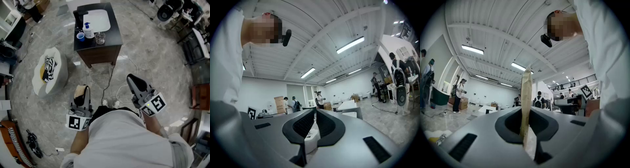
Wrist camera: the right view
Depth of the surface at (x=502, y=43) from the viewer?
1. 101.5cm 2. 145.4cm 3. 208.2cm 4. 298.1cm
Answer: 2
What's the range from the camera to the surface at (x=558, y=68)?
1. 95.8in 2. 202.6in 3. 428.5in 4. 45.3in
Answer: 1
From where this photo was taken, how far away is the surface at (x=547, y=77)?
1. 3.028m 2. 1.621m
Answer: 1
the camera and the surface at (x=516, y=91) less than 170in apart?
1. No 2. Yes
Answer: 1
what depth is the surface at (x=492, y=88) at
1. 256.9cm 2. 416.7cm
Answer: 2
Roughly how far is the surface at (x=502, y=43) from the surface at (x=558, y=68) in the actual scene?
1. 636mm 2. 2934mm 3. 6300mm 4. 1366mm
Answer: 2
